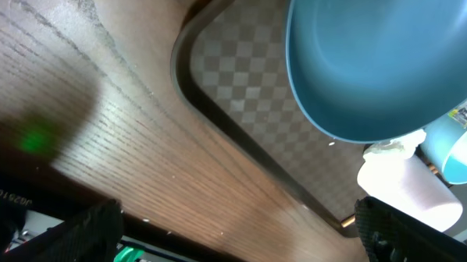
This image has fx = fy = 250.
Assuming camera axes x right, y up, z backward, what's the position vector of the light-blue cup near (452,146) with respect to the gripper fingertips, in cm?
(22.0, 1.0, -16.0)
